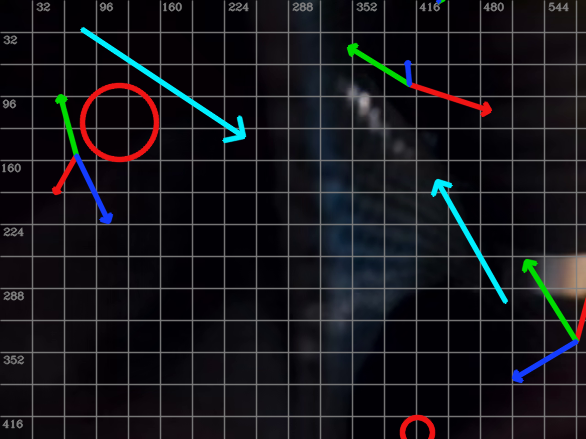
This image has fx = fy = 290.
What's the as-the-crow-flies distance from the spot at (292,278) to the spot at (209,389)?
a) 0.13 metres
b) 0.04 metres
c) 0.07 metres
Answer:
b) 0.04 metres
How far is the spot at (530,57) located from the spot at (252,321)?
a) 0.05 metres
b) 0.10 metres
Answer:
b) 0.10 metres
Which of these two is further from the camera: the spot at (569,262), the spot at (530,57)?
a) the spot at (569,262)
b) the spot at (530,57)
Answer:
a) the spot at (569,262)
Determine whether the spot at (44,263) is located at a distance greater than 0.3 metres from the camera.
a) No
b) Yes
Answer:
a) No
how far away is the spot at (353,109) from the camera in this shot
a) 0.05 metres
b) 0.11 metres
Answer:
a) 0.05 metres
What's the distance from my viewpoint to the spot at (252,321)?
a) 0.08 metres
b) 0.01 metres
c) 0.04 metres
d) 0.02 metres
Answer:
a) 0.08 metres
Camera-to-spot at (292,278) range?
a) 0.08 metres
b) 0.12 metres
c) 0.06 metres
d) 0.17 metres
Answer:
c) 0.06 metres
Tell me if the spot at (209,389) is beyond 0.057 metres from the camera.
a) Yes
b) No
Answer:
a) Yes
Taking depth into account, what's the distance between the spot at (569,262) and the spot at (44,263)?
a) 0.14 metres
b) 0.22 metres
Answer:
b) 0.22 metres
